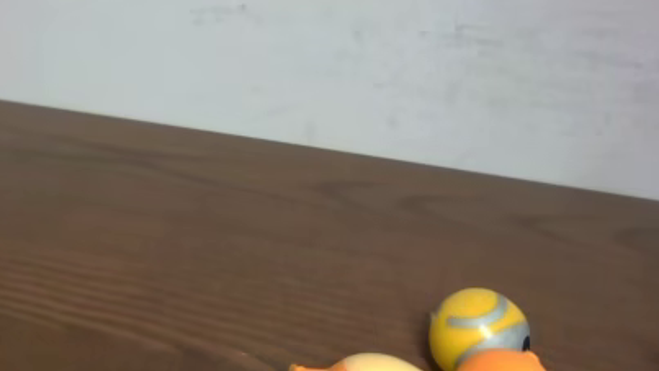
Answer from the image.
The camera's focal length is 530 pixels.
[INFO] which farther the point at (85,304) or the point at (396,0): the point at (396,0)
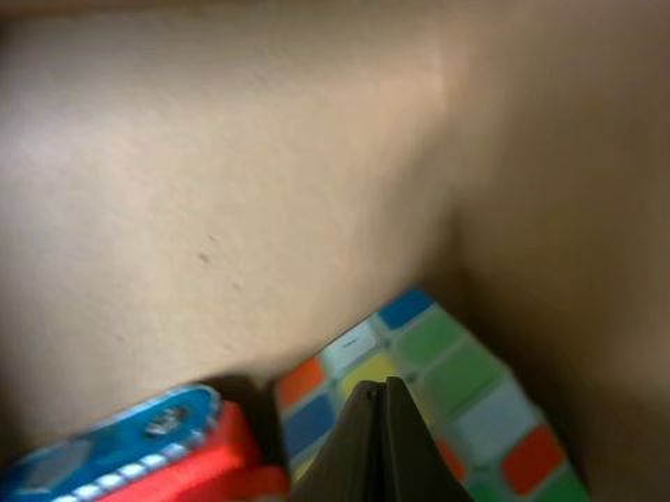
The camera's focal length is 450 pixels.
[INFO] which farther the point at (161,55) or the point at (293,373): the point at (293,373)
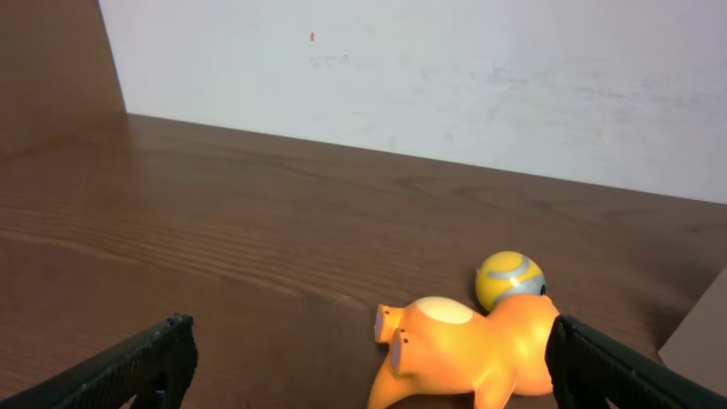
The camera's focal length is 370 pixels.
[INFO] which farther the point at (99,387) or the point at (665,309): the point at (665,309)
